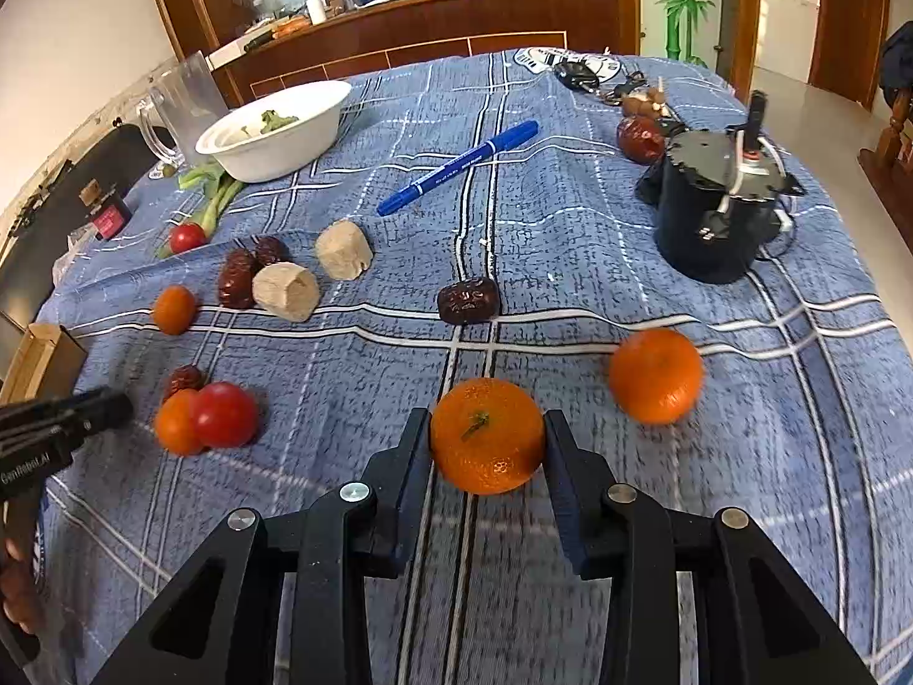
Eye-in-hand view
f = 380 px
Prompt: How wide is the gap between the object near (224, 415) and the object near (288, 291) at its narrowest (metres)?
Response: 0.045

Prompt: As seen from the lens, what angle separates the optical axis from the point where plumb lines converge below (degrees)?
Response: 35

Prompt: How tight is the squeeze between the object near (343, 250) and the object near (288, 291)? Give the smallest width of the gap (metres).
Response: 0.010

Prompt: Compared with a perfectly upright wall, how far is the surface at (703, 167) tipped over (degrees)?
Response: 83

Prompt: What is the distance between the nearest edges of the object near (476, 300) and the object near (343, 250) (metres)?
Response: 0.056

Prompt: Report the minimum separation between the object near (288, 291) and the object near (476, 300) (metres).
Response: 0.067

